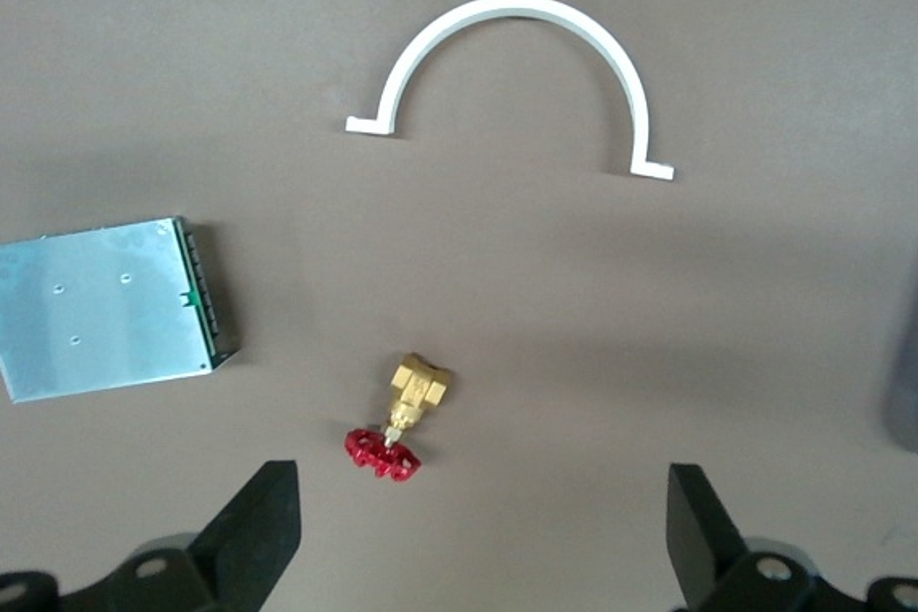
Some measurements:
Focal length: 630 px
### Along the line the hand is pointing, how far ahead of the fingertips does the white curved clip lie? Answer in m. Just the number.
0.210

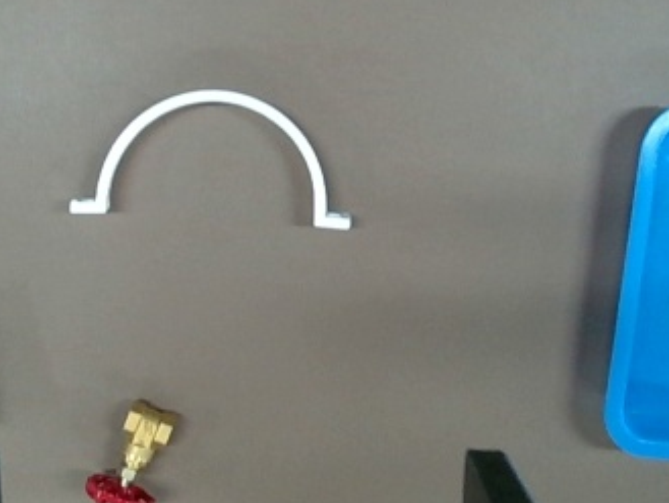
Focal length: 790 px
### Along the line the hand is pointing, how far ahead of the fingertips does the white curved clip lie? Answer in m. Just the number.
0.390

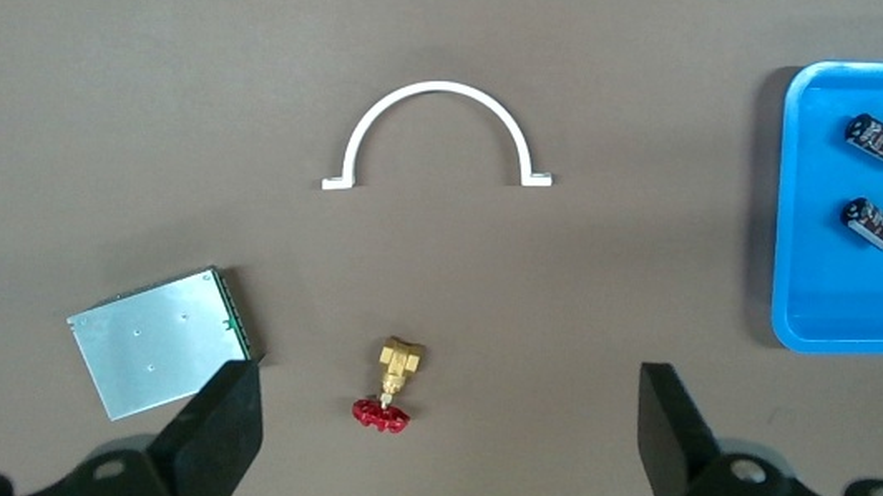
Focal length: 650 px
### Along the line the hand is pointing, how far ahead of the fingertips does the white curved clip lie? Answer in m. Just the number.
0.396

